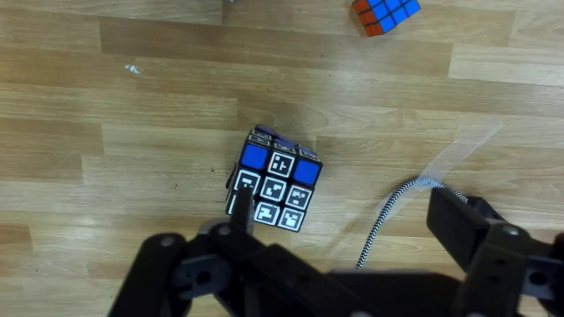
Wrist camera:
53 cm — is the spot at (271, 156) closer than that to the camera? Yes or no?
yes
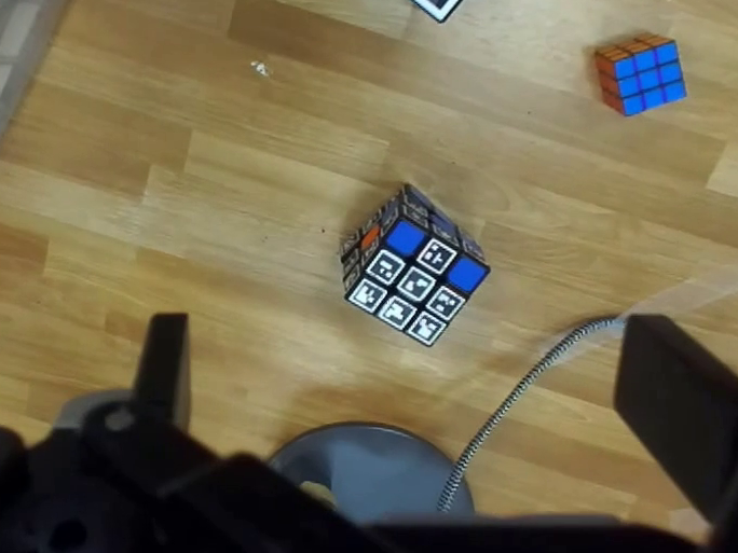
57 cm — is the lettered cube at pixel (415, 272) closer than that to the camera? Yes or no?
yes
